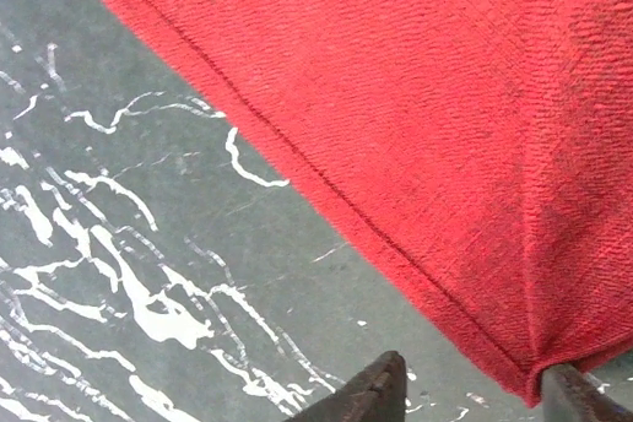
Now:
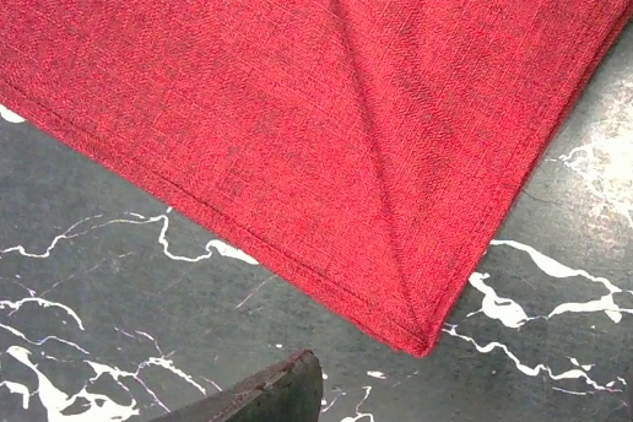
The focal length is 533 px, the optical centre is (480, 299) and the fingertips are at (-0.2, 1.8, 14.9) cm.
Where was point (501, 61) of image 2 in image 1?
out of view
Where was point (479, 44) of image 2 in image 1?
out of view
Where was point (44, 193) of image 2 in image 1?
[100, 46]
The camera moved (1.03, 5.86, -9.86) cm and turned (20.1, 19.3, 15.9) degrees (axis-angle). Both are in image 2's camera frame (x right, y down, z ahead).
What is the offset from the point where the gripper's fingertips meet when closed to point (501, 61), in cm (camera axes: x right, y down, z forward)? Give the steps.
In image 1: out of view, so can't triangulate
Depth ≈ 20.9 cm
Right of the camera = (x - centre x) · depth / focal length = (501 - 480) · 20.9 / 533 = 0.8 cm
Down from the camera = (y - centre y) · depth / focal length = (61 - 299) · 20.9 / 533 = -9.3 cm
Offset = (right, down, depth) - fingertips = (0.8, -9.3, 20.9) - (-0.2, 1.8, 14.9) = (1.0, -11.1, 6.0) cm
Between the fingers? no
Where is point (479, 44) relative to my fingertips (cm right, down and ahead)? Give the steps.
In image 1: out of view, so can't triangulate
Depth ≈ 20.9 cm
Right of the camera = (x - centre x) · depth / focal length = (479 - 480) · 20.9 / 533 = 0.0 cm
Down from the camera = (y - centre y) · depth / focal length = (44 - 299) · 20.9 / 533 = -10.0 cm
Offset = (right, down, depth) - fingertips = (0.0, -10.0, 20.9) - (-0.2, 1.8, 14.9) = (0.2, -11.8, 6.0) cm
Between the fingers? no
